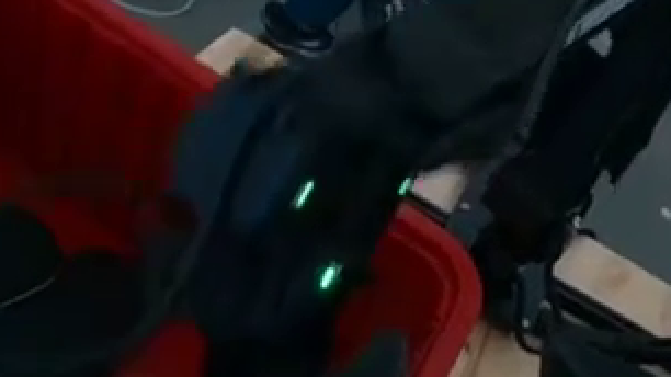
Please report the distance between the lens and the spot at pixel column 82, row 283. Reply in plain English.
I'd say 555 mm.
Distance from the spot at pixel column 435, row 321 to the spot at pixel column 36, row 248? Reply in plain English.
That's roughly 313 mm.
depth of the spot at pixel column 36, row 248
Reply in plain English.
The camera is 558 mm from the spot at pixel column 36, row 248.
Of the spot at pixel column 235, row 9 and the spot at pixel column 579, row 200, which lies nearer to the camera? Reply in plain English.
That's the spot at pixel column 579, row 200.
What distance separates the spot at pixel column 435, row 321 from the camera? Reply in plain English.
439 mm.
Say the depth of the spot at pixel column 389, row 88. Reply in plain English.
I'd say 329 mm.
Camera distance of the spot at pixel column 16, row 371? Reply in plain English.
The camera is 493 mm from the spot at pixel column 16, row 371.
